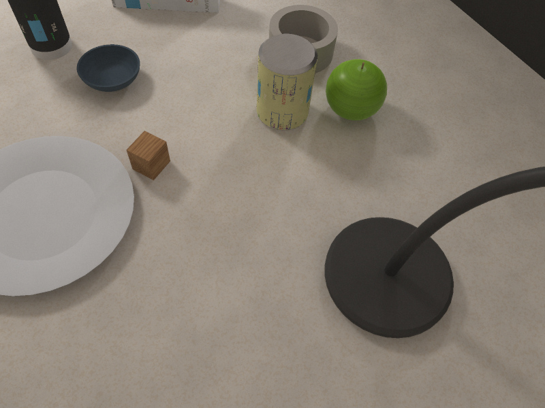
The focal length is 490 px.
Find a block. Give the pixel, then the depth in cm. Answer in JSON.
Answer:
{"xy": [148, 155], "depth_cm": 59.5}

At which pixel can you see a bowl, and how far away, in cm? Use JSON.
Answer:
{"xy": [108, 67], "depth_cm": 72.2}

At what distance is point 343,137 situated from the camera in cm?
68.0

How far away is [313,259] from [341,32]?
0.415 meters

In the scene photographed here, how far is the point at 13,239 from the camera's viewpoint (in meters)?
0.567

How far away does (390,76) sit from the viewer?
0.750 metres

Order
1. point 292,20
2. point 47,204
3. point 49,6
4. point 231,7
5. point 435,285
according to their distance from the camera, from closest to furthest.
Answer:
point 435,285 < point 47,204 < point 49,6 < point 292,20 < point 231,7

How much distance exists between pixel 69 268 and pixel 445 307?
41.8 cm

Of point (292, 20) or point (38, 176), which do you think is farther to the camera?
point (292, 20)

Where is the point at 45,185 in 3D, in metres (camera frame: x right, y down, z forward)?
(-0.282, -0.022, 0.607)

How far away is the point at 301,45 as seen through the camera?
613 mm

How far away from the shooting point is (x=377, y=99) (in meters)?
0.647

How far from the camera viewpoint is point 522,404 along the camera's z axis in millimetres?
502

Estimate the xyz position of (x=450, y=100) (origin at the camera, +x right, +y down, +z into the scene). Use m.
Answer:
(0.266, -0.155, 0.729)

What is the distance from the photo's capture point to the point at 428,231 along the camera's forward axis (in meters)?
0.454

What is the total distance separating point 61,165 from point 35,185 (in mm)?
40

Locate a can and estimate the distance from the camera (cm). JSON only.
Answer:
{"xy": [285, 81], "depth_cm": 59.8}

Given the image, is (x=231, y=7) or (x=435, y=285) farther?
(x=231, y=7)

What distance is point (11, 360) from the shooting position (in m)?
0.499

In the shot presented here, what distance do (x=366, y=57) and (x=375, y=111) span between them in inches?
5.94
